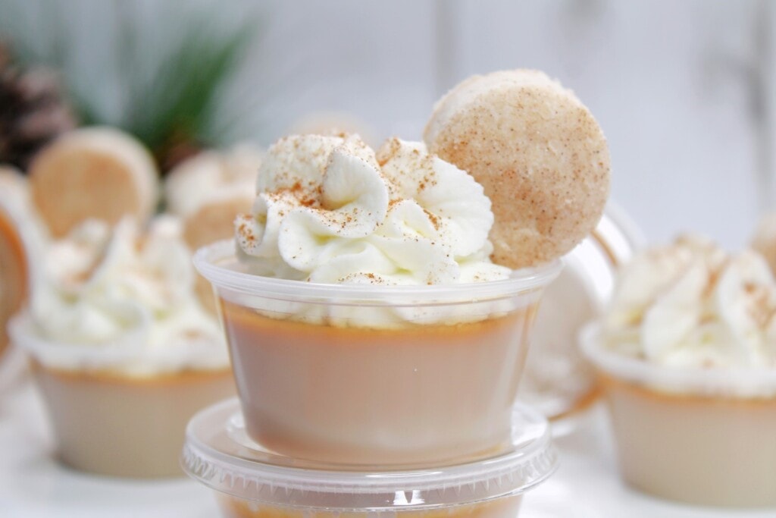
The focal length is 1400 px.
The camera's distance to the snickerdoodle jello shot at [406, 272] comes out to 25.0cm.
Measured from the camera, the clear plastic shot cup at [374, 362] is 24.0cm away.
Along the camera's viewing axis, the round cookie at [526, 160] is 25.3cm out.
The camera sees the whipped cream swirl at [365, 217] at a depth of 24.9cm.
The plastic cup lid sits 24.1cm from the camera.
The image puts pixel [514, 315] at a depth of 25.3cm.
The Euclidean distance from the clear plastic shot cup at [374, 362] to the snickerdoodle jello shot at [406, 272] measures 1.9cm.
Pixel [396, 326] lies at roughly 23.9cm from the camera.
